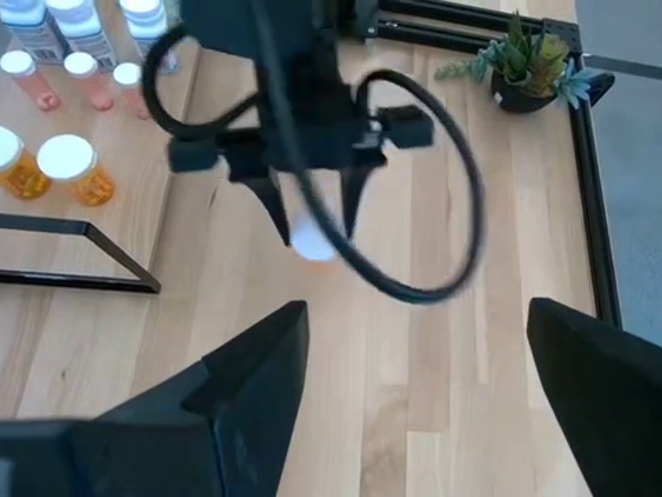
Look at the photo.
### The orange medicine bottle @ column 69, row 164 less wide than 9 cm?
Yes

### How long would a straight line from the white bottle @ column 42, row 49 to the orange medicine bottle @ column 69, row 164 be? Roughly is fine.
18 cm

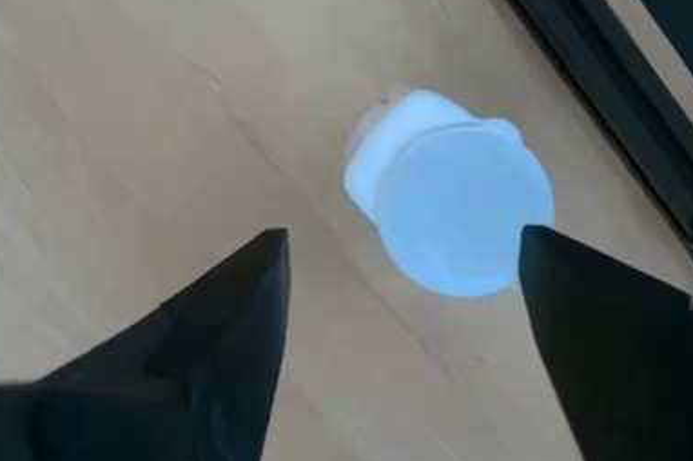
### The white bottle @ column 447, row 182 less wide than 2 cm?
No

